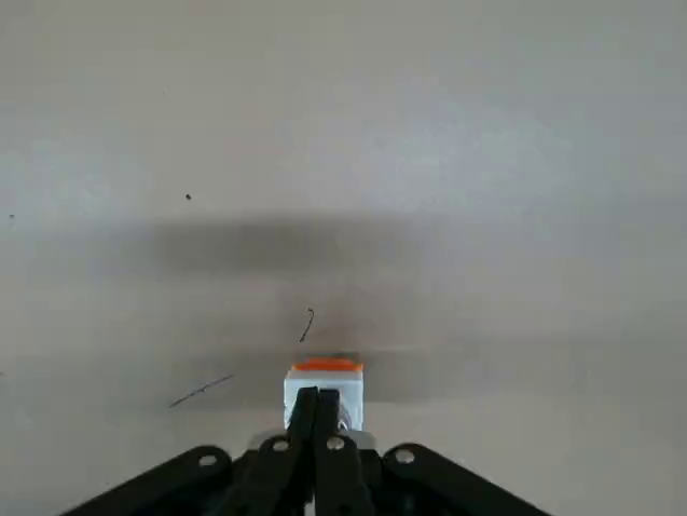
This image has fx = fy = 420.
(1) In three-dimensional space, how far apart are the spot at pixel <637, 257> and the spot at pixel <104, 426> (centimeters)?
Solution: 32.3 centimeters or so.
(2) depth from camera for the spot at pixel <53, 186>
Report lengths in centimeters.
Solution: Maybe 23.5 centimeters.
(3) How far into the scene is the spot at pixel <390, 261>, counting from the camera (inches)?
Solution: Close to 9.1 inches.
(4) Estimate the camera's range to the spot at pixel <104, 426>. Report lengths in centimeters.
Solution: About 25.0 centimeters.
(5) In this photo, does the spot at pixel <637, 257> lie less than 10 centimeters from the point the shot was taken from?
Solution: no
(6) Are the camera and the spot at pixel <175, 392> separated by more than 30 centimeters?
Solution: no
